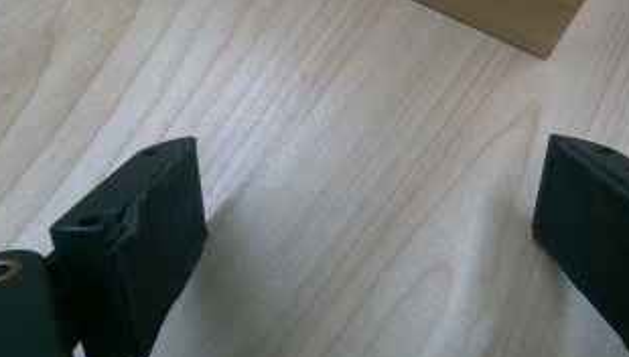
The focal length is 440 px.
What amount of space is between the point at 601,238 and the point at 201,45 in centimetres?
10.8

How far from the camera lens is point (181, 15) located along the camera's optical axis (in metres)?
0.13

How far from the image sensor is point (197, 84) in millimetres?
121

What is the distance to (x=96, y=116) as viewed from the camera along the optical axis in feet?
0.39

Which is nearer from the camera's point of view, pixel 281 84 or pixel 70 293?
pixel 70 293

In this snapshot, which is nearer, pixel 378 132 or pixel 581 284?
pixel 581 284

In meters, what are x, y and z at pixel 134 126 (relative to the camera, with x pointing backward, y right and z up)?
(-0.117, -0.046, 0.013)

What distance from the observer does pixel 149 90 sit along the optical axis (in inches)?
4.77

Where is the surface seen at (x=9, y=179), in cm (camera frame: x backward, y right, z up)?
(-11.3, -7.5, 0.0)

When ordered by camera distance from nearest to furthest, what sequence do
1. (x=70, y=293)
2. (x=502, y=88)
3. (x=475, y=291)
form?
1. (x=70, y=293)
2. (x=475, y=291)
3. (x=502, y=88)

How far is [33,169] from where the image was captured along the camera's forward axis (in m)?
0.11

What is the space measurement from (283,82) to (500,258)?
71 millimetres

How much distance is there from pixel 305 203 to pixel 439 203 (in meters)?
0.03

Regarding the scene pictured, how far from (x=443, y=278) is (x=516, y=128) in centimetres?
4.4

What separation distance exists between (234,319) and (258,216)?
0.077ft

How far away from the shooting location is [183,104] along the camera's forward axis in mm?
119

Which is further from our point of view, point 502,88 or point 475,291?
point 502,88

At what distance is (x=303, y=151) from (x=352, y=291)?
0.04 metres

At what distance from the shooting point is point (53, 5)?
136 millimetres

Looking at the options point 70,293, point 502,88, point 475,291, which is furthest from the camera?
point 502,88

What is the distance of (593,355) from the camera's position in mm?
87

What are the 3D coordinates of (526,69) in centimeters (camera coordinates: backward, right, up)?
(-11.7, 5.8, 3.0)

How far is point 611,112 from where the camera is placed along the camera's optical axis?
0.11 metres
